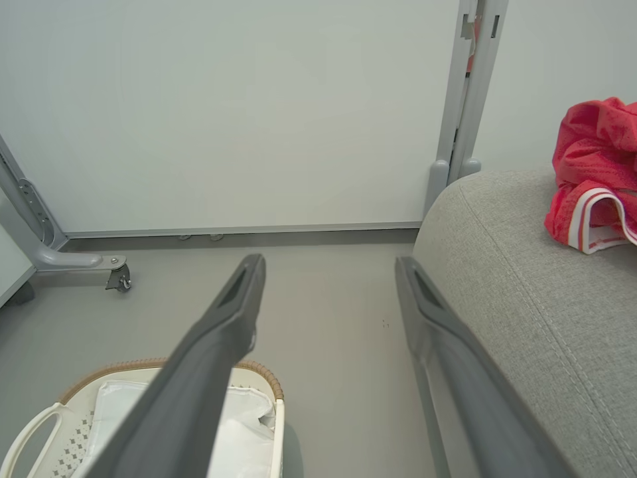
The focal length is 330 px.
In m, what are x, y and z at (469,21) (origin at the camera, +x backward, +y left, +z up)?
(-0.559, -0.264, 0.380)

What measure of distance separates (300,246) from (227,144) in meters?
0.315

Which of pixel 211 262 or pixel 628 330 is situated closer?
pixel 628 330

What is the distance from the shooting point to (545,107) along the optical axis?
0.632 metres

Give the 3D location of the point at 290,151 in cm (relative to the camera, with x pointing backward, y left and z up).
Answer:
(-70.3, 6.1, 18.8)

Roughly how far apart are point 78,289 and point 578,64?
117.5cm

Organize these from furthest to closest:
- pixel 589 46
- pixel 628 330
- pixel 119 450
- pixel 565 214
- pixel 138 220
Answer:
pixel 138 220, pixel 589 46, pixel 565 214, pixel 628 330, pixel 119 450

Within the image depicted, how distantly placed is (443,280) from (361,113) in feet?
1.334

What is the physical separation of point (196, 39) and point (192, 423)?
0.680m

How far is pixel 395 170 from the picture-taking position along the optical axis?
28.48 inches

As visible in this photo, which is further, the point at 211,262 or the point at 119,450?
the point at 211,262

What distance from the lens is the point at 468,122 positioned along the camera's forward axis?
660 millimetres

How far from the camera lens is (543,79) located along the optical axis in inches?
23.73

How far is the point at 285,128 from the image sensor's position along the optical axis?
0.673m

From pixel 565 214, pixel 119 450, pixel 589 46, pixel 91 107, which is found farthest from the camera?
pixel 91 107

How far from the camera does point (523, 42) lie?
57.0 centimetres

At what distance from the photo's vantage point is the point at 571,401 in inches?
8.40

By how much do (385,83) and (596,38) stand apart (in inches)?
14.85

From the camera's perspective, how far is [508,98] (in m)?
0.627

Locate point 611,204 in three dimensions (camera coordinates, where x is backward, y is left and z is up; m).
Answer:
(-0.257, -0.237, 0.028)

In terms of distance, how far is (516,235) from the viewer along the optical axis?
1.064 feet

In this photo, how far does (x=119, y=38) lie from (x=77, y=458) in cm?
67.5

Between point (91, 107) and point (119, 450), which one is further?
point (91, 107)
